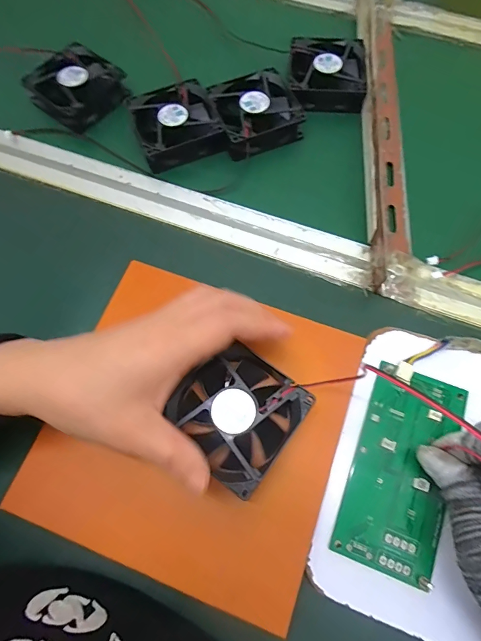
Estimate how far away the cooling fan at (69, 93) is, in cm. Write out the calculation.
Edges: (44, 113), (108, 60)
Real size ~ 8.9 cm
Size in pixels = sqrt((108 - 44)**2 + (113 - 60)**2) = 83 px
Focal length ~ 380 px
Distance = focal length * real size / size in pixels = 380 * 8.9 / 83 = 40.7 cm
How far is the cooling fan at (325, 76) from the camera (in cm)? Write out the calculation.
Edges: (288, 76), (366, 76)
Real size ~ 8.3 cm
Size in pixels = 366 - 288 = 78 px
Distance = focal length * real size / size in pixels = 380 * 8.3 / 78 = 40.4 cm
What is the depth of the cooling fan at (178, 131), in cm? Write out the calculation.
Edges: (137, 138), (216, 112)
Real size ~ 8.5 cm
Size in pixels = sqrt((216 - 137)**2 + (138 - 112)**2) = 83 px
Distance = focal length * real size / size in pixels = 380 * 8.5 / 83 = 38.9 cm
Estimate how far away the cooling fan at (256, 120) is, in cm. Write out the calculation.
Edges: (225, 132), (302, 107)
Real size ~ 8.2 cm
Size in pixels = sqrt((302 - 225)**2 + (132 - 107)**2) = 81 px
Distance = focal length * real size / size in pixels = 380 * 8.2 / 81 = 38.5 cm
